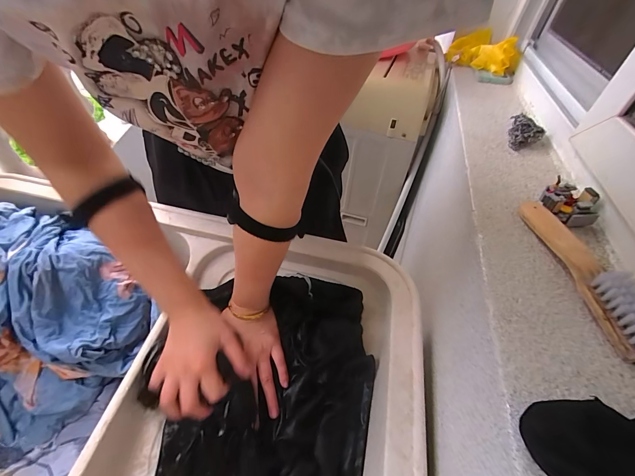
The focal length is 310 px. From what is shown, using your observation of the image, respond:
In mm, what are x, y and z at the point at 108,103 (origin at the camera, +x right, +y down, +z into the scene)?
(-173, -111, 253)

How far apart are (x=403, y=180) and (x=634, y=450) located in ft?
2.399

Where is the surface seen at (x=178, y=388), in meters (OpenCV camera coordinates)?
(-0.168, 0.181, 0.371)

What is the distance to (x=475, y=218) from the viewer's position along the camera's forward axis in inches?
15.32

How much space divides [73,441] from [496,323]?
559 millimetres

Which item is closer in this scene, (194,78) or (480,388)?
(194,78)

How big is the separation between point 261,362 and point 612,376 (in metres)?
0.366

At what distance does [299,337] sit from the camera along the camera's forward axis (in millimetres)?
443

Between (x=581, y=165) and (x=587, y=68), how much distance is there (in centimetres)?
30.0

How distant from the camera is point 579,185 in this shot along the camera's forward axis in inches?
15.57

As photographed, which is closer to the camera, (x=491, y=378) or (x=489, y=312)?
(x=491, y=378)

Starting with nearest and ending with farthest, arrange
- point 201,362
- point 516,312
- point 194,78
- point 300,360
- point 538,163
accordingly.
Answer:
1. point 194,78
2. point 516,312
3. point 201,362
4. point 300,360
5. point 538,163

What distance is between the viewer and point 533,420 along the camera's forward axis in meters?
0.212

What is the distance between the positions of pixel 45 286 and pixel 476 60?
0.983 m

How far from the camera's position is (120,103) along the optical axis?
253 millimetres

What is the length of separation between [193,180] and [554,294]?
49.4cm

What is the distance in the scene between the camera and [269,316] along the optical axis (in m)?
0.451

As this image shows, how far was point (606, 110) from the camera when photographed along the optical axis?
1.247 feet

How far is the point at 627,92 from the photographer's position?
353mm

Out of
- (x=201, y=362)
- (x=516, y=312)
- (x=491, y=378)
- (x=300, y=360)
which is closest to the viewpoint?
(x=491, y=378)

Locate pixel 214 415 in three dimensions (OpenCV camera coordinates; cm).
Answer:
(-12.7, 22.1, 38.1)

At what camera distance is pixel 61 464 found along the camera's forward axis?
40.8cm

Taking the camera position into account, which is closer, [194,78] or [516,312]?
[194,78]
